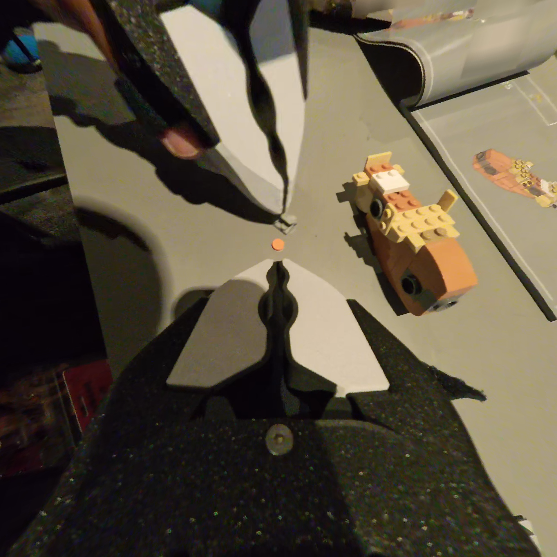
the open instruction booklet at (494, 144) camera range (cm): 18.7
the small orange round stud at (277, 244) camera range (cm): 15.8
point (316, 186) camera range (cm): 17.5
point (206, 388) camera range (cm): 6.3
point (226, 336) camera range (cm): 7.8
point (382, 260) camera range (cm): 15.5
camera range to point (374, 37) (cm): 20.6
